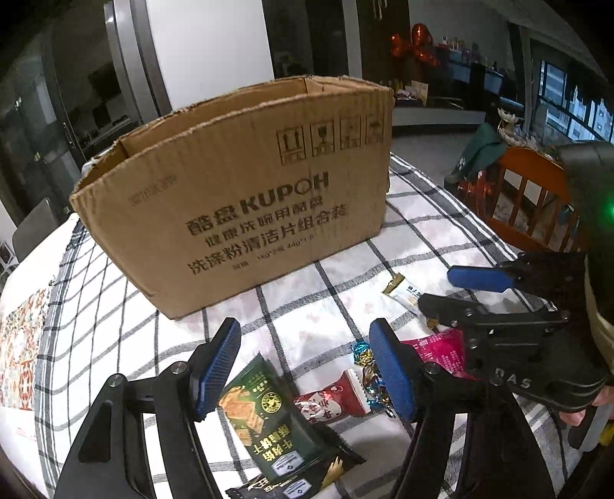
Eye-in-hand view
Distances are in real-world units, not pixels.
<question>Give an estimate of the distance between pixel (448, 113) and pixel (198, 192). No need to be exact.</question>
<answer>296 centimetres.</answer>
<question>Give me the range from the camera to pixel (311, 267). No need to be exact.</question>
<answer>23 centimetres.</answer>
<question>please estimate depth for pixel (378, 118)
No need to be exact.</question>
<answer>14 centimetres.</answer>
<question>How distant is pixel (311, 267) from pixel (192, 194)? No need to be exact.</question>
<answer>13 centimetres.</answer>
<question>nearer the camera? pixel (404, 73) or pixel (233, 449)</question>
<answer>Pixel (233, 449).</answer>
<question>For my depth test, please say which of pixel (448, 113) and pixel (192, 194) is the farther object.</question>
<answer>Pixel (448, 113).</answer>
